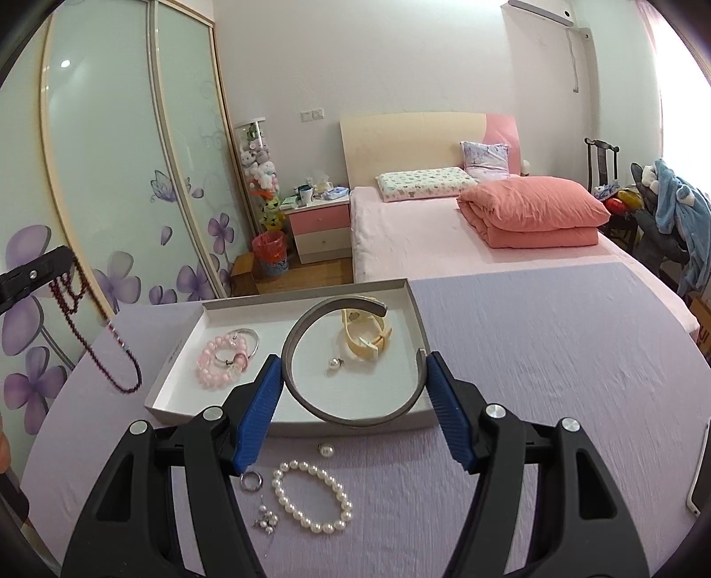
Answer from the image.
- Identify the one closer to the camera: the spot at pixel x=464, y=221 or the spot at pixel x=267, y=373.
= spot at pixel x=267, y=373
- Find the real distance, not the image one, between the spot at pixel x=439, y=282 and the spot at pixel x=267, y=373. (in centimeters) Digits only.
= 35.6
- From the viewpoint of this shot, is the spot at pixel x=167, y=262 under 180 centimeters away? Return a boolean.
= true
